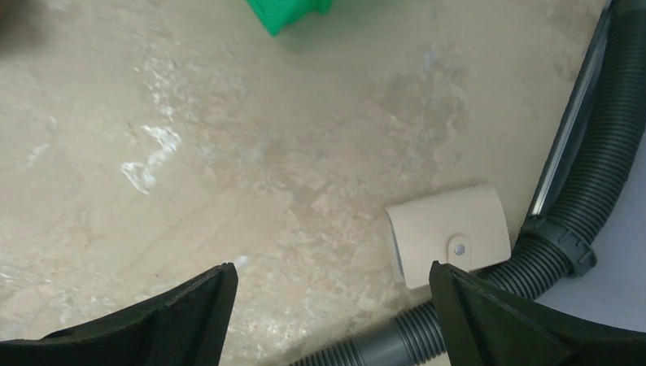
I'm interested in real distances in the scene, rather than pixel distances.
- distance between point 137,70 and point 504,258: 36.7 centimeters
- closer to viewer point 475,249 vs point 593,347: point 593,347
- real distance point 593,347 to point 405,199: 28.6 centimeters
